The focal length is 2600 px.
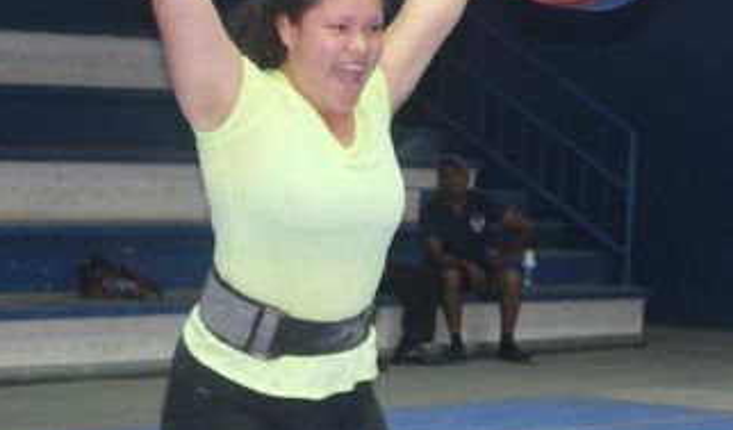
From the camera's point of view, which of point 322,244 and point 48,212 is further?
point 48,212

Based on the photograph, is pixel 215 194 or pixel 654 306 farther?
pixel 654 306

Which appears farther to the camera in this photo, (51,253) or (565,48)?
(565,48)

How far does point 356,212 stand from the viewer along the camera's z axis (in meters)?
3.81

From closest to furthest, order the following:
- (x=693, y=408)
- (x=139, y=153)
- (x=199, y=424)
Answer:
1. (x=199, y=424)
2. (x=693, y=408)
3. (x=139, y=153)

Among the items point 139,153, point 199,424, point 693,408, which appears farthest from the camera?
point 139,153

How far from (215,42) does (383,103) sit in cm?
41

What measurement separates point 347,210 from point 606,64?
1223cm

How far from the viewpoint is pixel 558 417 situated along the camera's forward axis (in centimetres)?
1109

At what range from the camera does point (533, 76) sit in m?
16.1

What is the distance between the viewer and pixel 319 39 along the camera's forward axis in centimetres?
387

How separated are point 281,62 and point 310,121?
16 centimetres

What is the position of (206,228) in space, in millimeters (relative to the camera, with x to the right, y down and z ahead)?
(-822, 70, 13376)

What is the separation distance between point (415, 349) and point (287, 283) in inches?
369

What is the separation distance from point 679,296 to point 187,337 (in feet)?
39.6

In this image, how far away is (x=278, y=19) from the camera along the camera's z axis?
13.0 ft

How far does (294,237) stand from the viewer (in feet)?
12.5

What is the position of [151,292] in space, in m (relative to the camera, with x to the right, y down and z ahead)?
(-1.03, 0.37, 12.52)

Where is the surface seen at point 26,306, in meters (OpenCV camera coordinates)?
(-1.57, 0.42, 12.04)

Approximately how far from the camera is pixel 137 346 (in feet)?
40.8

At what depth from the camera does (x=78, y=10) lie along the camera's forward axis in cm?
1519

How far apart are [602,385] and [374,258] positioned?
340 inches

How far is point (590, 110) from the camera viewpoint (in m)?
15.9
